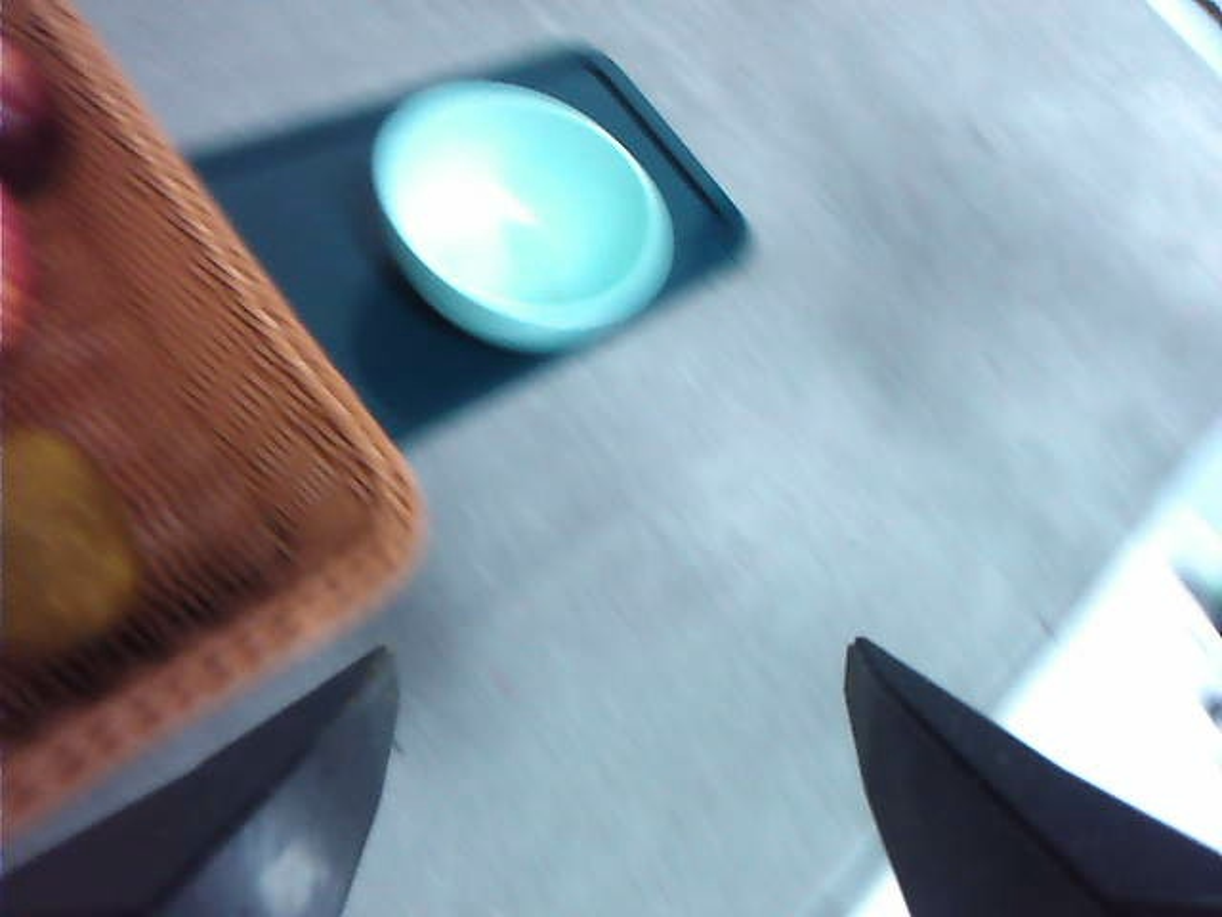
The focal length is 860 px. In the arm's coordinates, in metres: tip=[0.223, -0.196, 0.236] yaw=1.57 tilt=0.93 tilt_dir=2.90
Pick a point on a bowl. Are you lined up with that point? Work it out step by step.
Bowl: at (527, 224)
Where the gripper would land if lowered straight down: (440, 853)
Error right in the picture: about 0.009 m
Error up in the picture: about 0.275 m
Picture right, in the arm's axes = (cos(yaw), sin(yaw)) = (cos(1.57), sin(1.57)) = (0.001, 1.000)
Picture up, in the arm's axes = (-sin(yaw), cos(yaw)) = (-1.000, 0.001)
Move = error right * picture right + error up * picture up = 0.009 * (0.001, 1.000) + 0.275 * (-1.000, 0.001) = (-0.275, 0.009) m
Goal = tip + move = (0.223, -0.196) + (-0.275, 0.009) = (-0.052, -0.187) m
Distance to move = sqrt((-0.275)^2 + 0.009^2) = 0.275 m
Lined up (within 0.02 m)? 0.275 >= 0.02, so no
